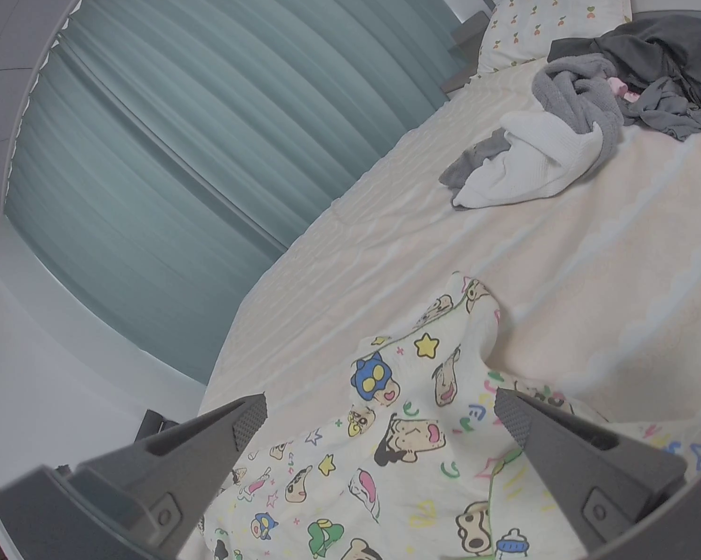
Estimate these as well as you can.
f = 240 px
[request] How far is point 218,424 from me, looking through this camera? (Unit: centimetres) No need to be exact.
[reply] I'd estimate 6 centimetres.
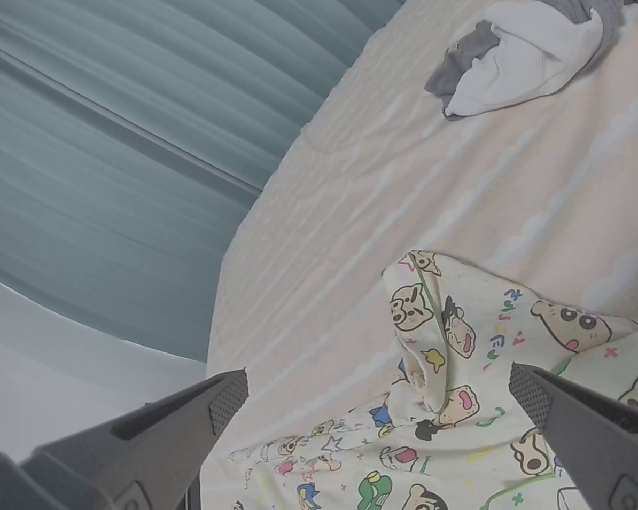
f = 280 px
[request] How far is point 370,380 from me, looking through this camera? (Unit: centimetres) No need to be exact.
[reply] I'd estimate 27 centimetres.
